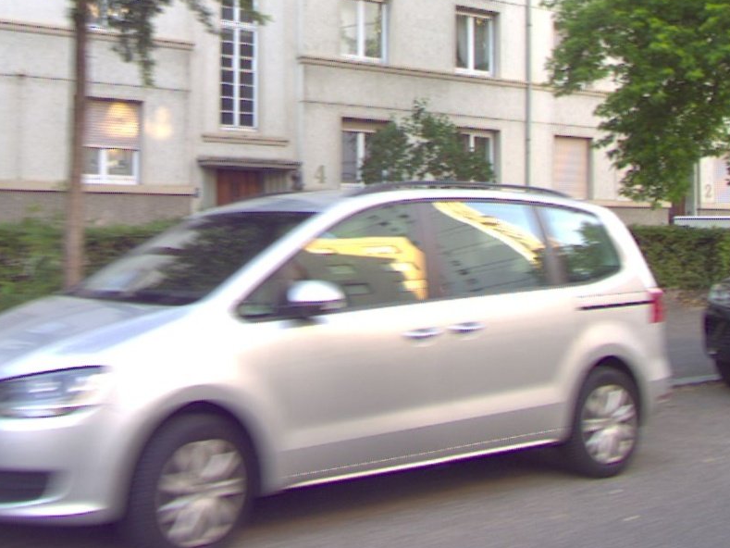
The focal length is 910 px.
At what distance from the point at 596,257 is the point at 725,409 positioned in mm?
2818

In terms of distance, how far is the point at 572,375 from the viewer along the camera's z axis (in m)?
5.86

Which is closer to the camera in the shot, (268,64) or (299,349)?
(299,349)

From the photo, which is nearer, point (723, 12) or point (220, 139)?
point (723, 12)

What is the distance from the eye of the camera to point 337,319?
181 inches

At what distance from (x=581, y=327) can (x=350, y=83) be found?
54.8 feet

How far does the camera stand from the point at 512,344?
5.43m

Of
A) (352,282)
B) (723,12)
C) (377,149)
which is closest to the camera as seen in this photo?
(352,282)

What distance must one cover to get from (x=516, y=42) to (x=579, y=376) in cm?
2084

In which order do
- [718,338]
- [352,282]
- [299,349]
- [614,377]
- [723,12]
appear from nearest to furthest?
[299,349] < [352,282] < [614,377] < [718,338] < [723,12]

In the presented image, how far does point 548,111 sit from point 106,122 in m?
13.3

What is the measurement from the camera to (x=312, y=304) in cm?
437

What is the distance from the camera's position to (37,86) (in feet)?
55.0

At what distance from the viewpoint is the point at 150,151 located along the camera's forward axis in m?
18.5

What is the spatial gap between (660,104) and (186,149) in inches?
363

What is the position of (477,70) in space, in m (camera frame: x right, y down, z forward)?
(2.86, -5.12, 24.64)

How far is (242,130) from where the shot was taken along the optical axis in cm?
2028

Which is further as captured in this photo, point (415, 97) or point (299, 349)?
point (415, 97)

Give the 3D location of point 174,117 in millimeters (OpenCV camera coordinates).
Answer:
(-3987, -3183, 18793)

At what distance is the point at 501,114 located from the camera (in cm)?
2530

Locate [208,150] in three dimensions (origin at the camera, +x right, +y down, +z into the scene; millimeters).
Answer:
(-3366, -2570, 19539)

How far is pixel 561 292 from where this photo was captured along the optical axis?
5.83 metres

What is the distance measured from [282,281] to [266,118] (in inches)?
657
